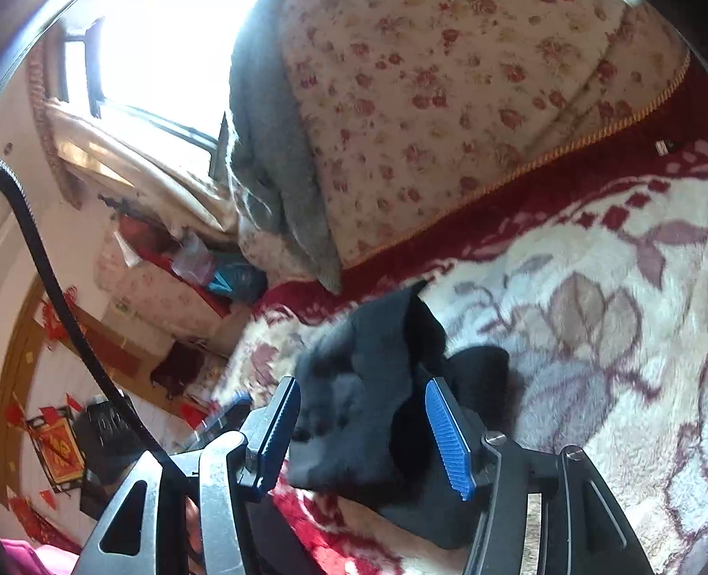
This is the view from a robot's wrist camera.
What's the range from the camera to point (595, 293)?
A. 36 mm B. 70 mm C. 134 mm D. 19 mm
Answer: C. 134 mm
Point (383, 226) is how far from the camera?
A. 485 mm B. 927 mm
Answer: A. 485 mm
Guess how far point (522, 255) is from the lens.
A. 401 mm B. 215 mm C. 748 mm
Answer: B. 215 mm
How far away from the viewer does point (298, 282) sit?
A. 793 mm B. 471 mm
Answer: A. 793 mm
